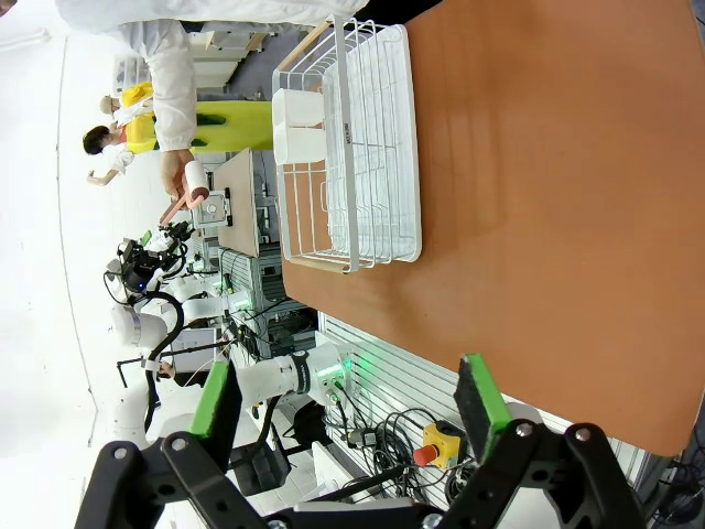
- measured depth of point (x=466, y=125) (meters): 0.53
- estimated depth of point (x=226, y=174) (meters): 2.45
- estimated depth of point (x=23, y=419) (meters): 2.97
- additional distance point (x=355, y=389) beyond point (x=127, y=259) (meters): 0.23
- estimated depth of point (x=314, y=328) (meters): 2.70
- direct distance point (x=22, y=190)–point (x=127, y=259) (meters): 3.42
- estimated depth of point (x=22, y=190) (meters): 2.89
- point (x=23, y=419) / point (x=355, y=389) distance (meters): 4.14
